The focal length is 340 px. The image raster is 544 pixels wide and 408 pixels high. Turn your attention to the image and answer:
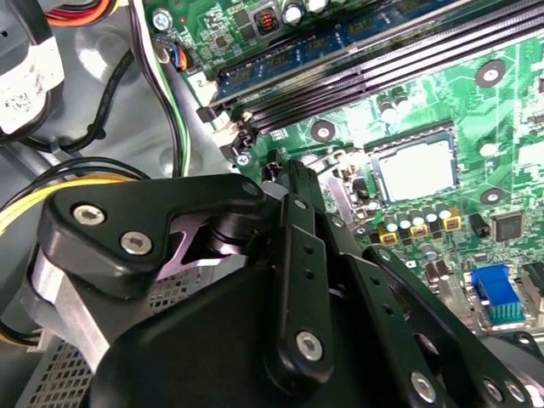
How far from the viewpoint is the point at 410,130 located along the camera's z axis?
16.3 centimetres

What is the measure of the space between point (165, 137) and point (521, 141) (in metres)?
0.181

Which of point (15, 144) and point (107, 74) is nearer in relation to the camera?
point (107, 74)

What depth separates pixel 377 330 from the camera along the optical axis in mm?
77

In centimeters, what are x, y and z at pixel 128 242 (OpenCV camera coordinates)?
(-3.1, 0.9, 7.4)

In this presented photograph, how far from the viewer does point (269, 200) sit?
12.3 centimetres

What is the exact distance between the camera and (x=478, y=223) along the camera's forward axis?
19.4 cm

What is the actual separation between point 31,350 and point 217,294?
0.140 metres

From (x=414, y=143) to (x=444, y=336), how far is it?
0.324 ft

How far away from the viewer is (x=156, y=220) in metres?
0.083

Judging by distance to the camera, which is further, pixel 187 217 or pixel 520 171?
pixel 520 171

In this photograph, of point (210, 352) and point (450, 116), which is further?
point (450, 116)

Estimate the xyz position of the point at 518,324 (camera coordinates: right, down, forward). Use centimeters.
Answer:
(15.9, 7.9, 21.5)

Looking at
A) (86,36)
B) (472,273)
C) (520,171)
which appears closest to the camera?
(86,36)

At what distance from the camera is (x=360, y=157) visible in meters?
0.172

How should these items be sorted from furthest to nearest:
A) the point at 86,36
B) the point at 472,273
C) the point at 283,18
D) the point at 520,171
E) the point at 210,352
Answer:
the point at 472,273 → the point at 520,171 → the point at 86,36 → the point at 283,18 → the point at 210,352

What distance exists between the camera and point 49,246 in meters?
0.070

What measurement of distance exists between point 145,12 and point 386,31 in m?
0.092

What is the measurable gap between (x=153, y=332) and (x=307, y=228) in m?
0.060

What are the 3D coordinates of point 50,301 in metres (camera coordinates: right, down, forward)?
(-0.050, 0.023, 0.076)

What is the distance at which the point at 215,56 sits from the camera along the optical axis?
0.143m

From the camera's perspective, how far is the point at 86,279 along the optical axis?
0.235ft
